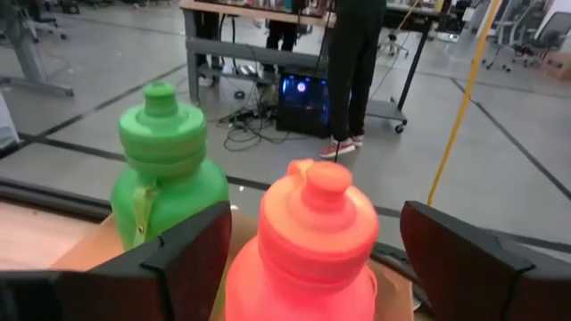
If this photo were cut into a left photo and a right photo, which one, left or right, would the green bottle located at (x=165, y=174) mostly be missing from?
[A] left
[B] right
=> B
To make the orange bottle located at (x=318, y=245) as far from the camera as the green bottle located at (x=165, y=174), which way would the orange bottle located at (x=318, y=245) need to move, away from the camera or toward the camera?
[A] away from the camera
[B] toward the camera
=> A
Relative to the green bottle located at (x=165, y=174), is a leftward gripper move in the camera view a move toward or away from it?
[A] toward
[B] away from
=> A
